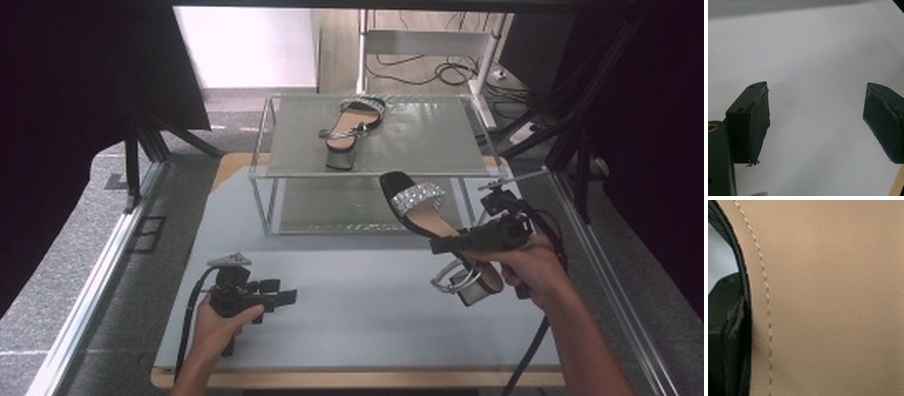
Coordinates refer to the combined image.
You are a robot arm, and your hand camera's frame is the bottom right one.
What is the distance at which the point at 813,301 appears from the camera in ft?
0.26

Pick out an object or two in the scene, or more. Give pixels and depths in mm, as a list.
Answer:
- insole (846, 258): 79 mm

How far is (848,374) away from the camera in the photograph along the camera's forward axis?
0.256 feet

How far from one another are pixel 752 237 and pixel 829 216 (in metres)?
0.02

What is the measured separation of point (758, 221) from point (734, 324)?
0.97 inches

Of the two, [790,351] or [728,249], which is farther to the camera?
[728,249]

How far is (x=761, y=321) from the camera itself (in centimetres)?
8.0

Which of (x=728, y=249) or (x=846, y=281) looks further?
(x=728, y=249)

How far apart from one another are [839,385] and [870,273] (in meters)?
0.03

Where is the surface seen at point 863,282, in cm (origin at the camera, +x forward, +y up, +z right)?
(7.9, 0.4, 1.3)

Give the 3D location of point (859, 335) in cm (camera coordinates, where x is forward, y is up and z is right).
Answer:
(7.8, -0.8, 1.2)

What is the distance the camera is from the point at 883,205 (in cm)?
7.9

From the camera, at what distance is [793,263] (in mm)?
80

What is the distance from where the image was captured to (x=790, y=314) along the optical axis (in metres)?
0.08

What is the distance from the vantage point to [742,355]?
0.259 feet

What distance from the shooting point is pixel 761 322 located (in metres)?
0.08

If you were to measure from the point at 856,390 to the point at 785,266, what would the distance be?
0.104 ft
